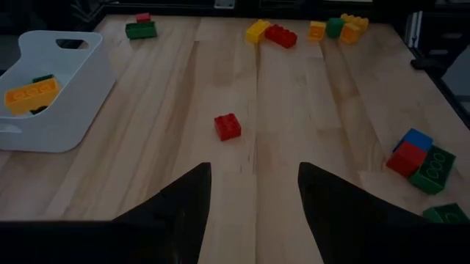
> If the picture were rotated 90 degrees clockwise, would the small red plastic block @ (228, 125) appear above or below the yellow brick @ (31, 96)?
below
> Rotating the image by a half turn, which half holds the yellow brick @ (31, 96), left or right?
right
